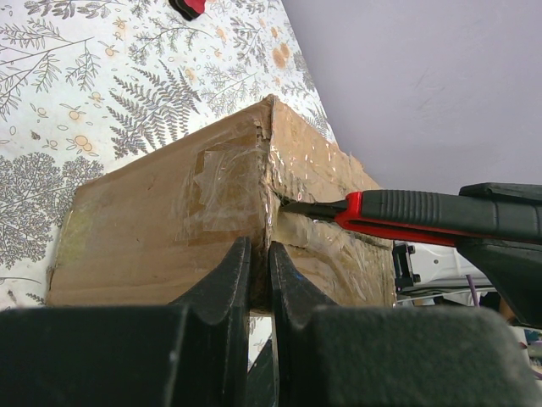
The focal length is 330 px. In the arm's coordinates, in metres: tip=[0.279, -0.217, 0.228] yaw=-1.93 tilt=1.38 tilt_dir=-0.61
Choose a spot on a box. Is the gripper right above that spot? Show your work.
Box: pixel (153, 225)
Going straight down, the gripper lands at: (64, 285)
Gap right in the picture ≈ -0.012 m, after correcting for the viewing angle (in raw pixels, the point is right of the landing spot)
Gap up in the picture ≈ 0.021 m
Picture right, in the arm's axes = (cos(yaw), sin(yaw)) = (cos(-1.93), sin(-1.93)) = (-0.352, -0.936)
Picture up, in the arm's axes = (-sin(yaw), cos(yaw)) = (0.936, -0.352)
Move = gap right · picture right + gap up · picture up = -0.012 · (-0.352, -0.936) + 0.021 · (0.936, -0.352) = (0.024, 0.004) m
New position = tip + move = (0.279, -0.217) + (0.024, 0.004) = (0.303, -0.213) m
Length of the move = √(0.024² + 0.004²) = 0.024 m
Lined up (within 0.02 m)? 0.024 ≥ 0.02, so no
